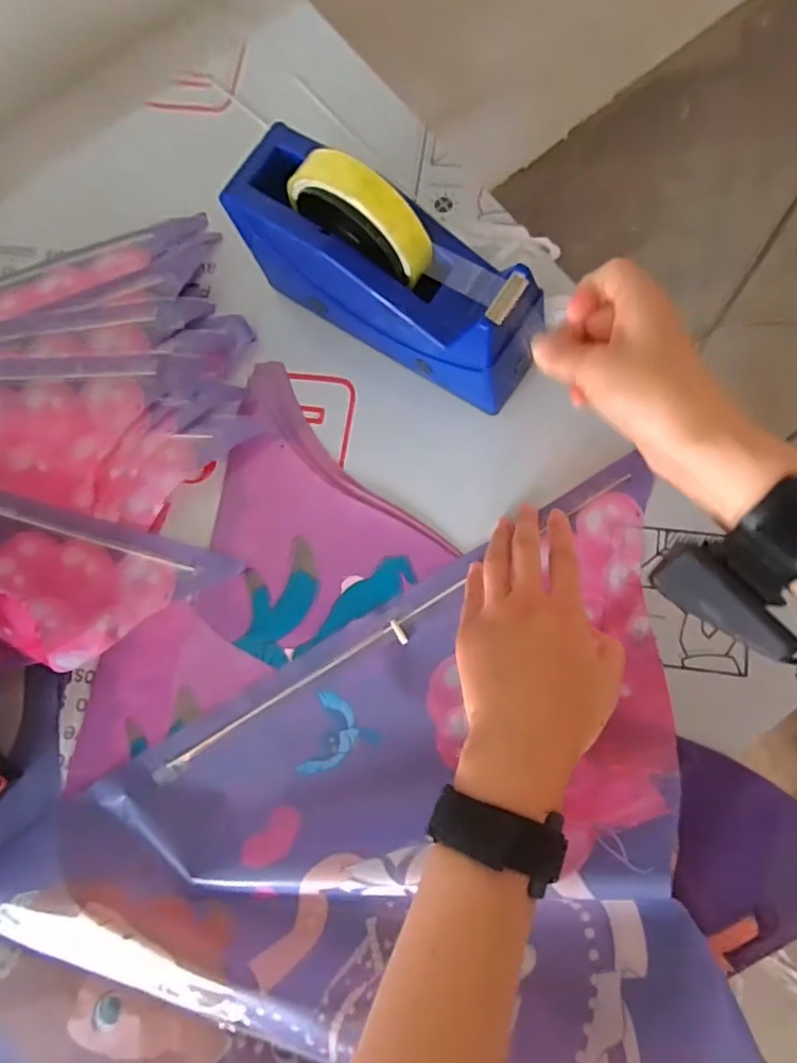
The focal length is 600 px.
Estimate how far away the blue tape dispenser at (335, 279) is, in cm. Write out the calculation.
Endpoints: (224, 185), (531, 365)
Physical size ≈ 22.3 cm
Apparent size = √((531 − 224)² + (365 − 185)²) = 356 px
Depth = focal length × physical size ÷ apparent size = 600 × 22.3 ÷ 356 = 37.6 cm
